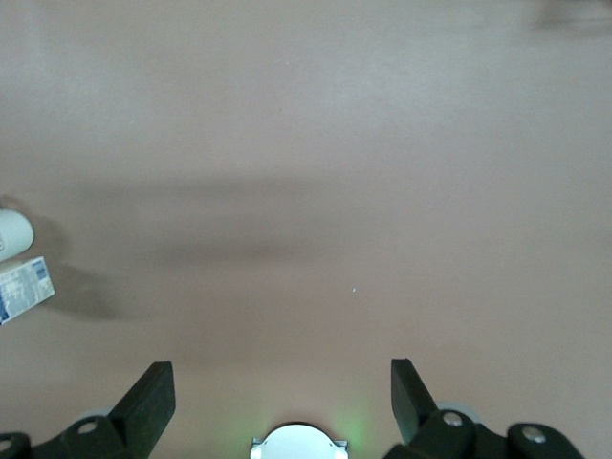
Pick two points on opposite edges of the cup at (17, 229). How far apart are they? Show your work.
Physical size ≈ 7.3 cm
Endpoints: (17, 211), (17, 255)
Size in the image = 255 - 211 = 44 px
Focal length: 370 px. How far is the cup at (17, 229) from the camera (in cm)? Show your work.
Depth = focal length × physical size / size in the image = 370 × 7.3 / 44 = 61.4 cm
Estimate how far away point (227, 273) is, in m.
0.63
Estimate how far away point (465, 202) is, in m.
0.57
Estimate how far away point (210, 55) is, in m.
0.54
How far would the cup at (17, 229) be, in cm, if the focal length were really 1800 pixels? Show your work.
Depth = focal length × physical size / size in the image = 1800 × 7.3 / 44 = 298.6 cm
